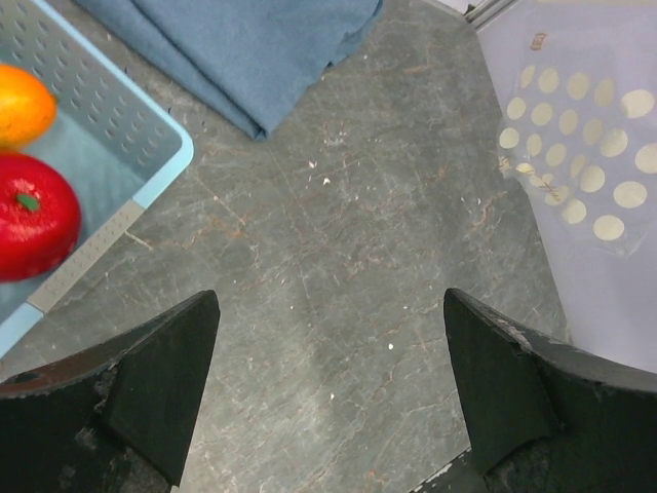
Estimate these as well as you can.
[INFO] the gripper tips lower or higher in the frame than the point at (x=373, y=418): higher
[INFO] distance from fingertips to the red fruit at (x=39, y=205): 186mm
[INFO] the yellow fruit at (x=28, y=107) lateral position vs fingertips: 181mm to the left
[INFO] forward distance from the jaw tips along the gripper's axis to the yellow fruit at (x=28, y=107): 137mm
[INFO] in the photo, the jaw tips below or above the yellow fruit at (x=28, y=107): below
